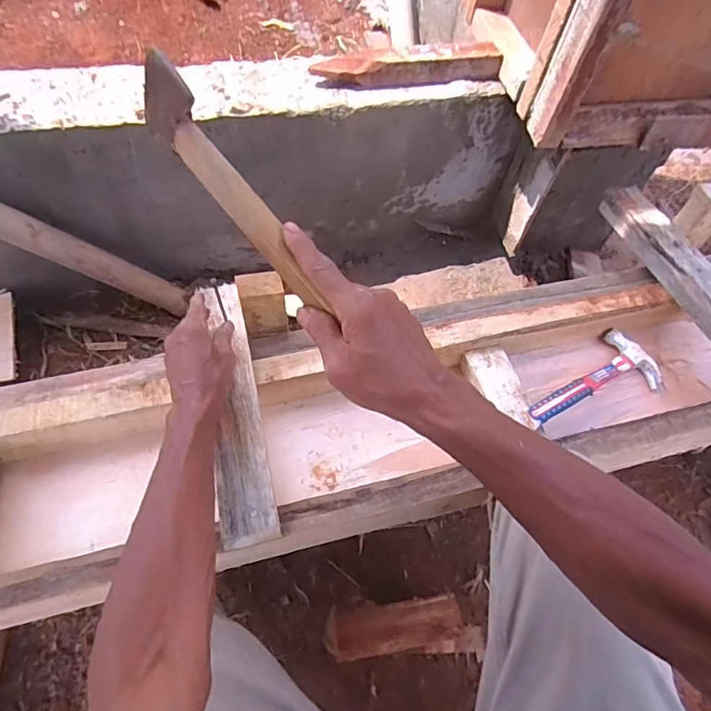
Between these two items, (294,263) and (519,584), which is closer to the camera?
(294,263)

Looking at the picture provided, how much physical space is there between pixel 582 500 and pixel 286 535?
1.044 feet

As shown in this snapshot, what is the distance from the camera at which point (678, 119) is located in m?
0.777

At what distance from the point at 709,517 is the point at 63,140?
1.217m

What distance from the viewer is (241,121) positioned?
782mm

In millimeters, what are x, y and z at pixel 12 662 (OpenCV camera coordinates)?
(-462, 413, 671)

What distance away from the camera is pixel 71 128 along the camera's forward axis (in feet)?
2.383

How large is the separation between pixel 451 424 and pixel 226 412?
1.019 ft

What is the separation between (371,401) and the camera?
0.343 meters

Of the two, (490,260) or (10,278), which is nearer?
(10,278)

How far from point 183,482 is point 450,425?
0.747 ft

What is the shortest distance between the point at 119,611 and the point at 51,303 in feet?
2.716

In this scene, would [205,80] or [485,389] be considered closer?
[485,389]

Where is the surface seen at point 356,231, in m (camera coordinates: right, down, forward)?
(0.002, -0.262, 1.055)

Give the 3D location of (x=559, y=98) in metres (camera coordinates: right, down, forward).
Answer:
(0.292, -0.367, 0.712)

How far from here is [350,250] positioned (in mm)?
1087

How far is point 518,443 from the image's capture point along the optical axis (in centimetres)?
32.4

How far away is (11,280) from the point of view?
90.6 centimetres

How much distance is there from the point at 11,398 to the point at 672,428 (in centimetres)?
82.5

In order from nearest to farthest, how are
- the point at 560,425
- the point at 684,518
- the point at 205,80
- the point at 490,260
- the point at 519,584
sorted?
1. the point at 519,584
2. the point at 560,425
3. the point at 205,80
4. the point at 684,518
5. the point at 490,260

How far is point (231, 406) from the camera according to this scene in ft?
1.855

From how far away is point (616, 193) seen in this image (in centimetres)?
82.1

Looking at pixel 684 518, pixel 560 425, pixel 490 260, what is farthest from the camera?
pixel 490 260
